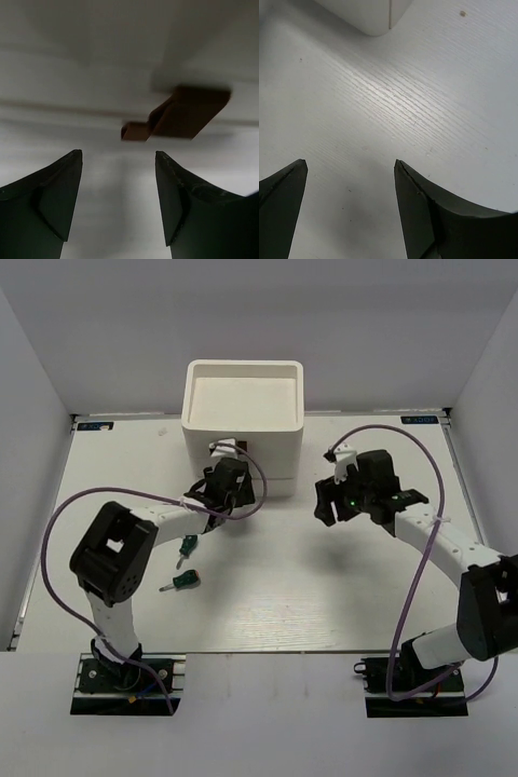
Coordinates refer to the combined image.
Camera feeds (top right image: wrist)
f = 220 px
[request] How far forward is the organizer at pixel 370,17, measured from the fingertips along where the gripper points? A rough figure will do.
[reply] 6 inches
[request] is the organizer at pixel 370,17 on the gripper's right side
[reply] yes
